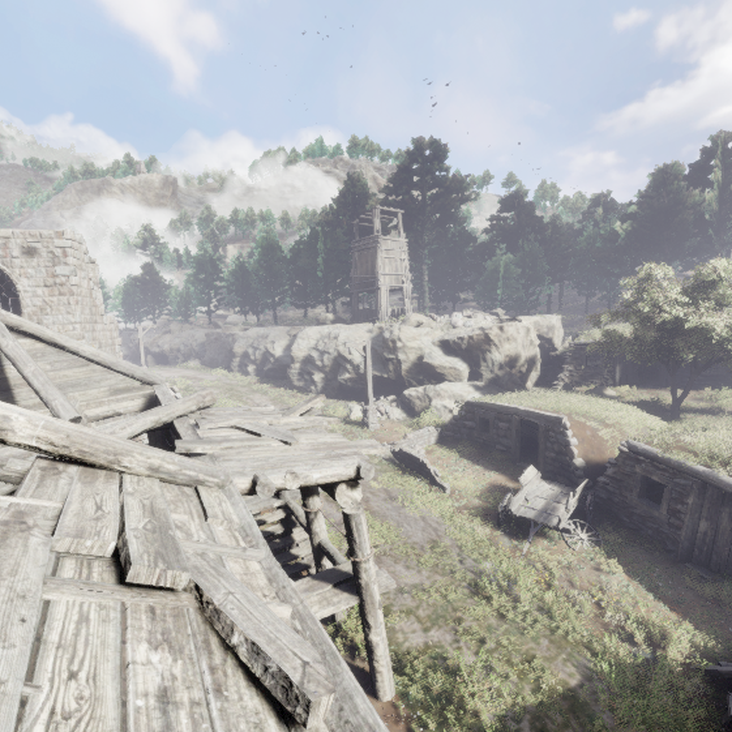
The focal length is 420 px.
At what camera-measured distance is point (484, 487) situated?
54.5 feet

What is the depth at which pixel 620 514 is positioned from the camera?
47.0 feet

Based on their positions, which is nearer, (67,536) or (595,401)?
(67,536)

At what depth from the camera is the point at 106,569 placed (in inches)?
124

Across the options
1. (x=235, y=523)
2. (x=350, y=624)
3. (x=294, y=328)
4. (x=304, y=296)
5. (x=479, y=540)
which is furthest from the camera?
(x=304, y=296)

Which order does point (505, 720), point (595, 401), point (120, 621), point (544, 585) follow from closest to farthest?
point (120, 621), point (505, 720), point (544, 585), point (595, 401)

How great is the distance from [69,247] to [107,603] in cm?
2011

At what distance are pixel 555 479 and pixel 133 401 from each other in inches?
619

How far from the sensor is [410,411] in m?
25.4

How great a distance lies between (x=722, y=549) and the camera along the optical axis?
11.9 m

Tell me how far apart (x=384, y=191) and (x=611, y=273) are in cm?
2106

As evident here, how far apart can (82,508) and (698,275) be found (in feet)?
82.3

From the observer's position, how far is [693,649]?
9313 mm

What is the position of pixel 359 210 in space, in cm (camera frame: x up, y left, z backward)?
(1627, 76, -4349)

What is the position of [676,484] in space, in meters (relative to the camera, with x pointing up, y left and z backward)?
(-3.48, -9.09, -12.64)

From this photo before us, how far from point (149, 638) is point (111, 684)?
0.43 meters

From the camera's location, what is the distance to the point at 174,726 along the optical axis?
7.07 ft

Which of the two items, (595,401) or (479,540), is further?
(595,401)

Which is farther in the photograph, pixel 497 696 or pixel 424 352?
pixel 424 352

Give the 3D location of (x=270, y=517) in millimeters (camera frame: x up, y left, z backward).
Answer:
(-4142, 2629, -11414)

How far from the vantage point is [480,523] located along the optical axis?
557 inches

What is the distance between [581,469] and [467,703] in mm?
9965

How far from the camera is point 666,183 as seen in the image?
1268 inches
